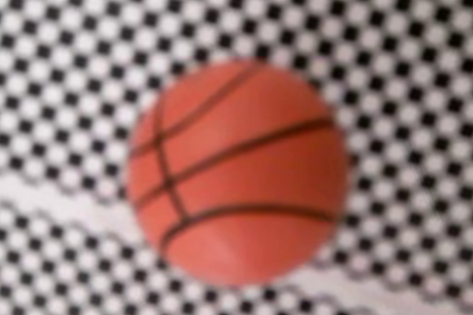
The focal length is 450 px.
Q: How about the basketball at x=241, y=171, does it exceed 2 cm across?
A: Yes.
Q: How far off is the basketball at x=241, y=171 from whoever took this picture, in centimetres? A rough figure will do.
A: About 9 cm.
